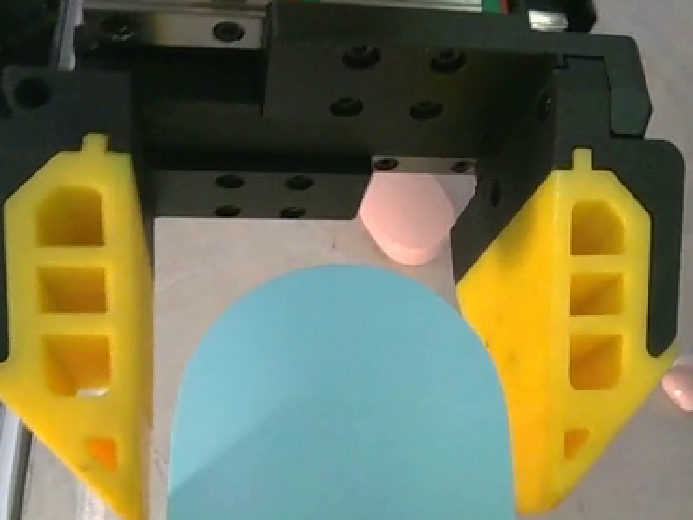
Question: What's the camera depth reading for the point at (516, 394)?
A: 136 mm
B: 65 mm
Answer: A

Question: What's the camera depth reading for the point at (645, 172)?
A: 130 mm
B: 91 mm
C: 185 mm
Answer: A

Question: What's the camera depth reading for the point at (336, 274)?
A: 284 mm
B: 156 mm
C: 47 mm
D: 86 mm
Answer: D

